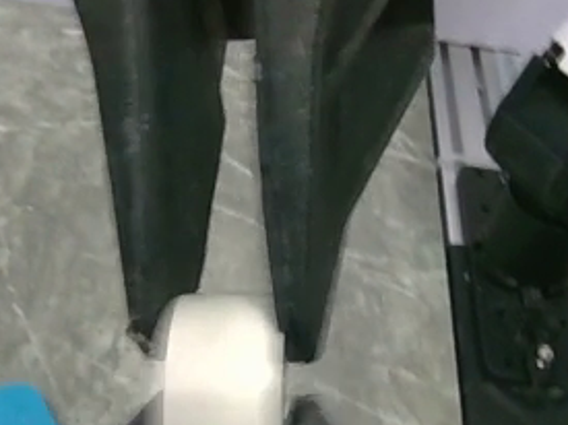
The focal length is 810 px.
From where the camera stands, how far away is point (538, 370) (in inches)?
18.74

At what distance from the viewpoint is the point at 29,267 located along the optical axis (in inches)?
19.25

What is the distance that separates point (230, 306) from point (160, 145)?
0.025 metres

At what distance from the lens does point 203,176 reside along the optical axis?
13.7 cm

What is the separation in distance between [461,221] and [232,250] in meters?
0.168

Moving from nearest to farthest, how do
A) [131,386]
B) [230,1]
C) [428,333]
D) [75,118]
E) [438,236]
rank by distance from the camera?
1. [230,1]
2. [131,386]
3. [428,333]
4. [438,236]
5. [75,118]

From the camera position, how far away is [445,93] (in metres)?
0.705

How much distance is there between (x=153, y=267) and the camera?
11.4cm

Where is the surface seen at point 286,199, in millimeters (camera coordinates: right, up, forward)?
(0, 2, 110)

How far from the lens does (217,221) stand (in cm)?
54.5

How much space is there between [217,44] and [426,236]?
1.409ft

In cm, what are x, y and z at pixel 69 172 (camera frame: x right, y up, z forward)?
(-14.7, 2.7, 56.0)

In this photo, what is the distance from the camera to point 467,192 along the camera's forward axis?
0.596 m

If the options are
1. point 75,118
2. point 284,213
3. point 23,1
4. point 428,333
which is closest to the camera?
point 284,213

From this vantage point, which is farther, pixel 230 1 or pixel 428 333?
pixel 428 333

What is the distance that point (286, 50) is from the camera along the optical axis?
0.356ft

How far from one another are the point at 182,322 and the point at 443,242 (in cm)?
47.5

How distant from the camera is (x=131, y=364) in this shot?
44.7cm

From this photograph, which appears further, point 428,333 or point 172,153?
point 428,333

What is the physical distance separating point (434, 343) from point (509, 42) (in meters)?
0.379

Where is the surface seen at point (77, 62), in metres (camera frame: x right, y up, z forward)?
(-0.165, 0.118, 0.661)

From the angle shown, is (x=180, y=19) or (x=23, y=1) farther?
(x=23, y=1)
